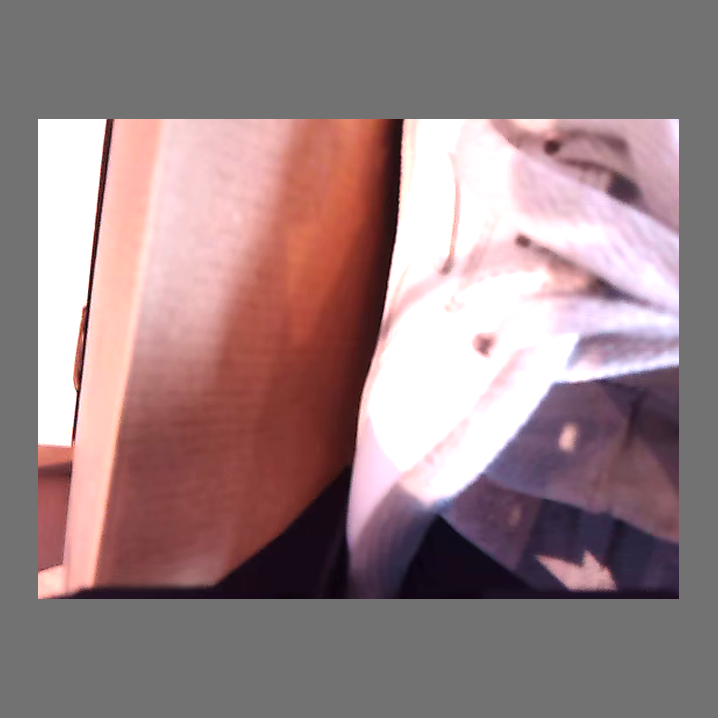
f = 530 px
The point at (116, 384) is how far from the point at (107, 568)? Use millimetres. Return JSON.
{"estimate_mm": 42}

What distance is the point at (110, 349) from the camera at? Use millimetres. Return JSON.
{"estimate_mm": 116}

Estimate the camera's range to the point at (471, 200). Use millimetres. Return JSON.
{"estimate_mm": 92}

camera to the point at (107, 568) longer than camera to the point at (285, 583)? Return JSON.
{"estimate": true}

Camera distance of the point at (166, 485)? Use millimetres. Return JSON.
{"estimate_mm": 117}

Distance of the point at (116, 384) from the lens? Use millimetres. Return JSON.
{"estimate_mm": 111}

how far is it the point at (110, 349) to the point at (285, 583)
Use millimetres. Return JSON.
{"estimate_mm": 68}

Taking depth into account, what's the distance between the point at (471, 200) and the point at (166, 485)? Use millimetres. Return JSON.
{"estimate_mm": 87}

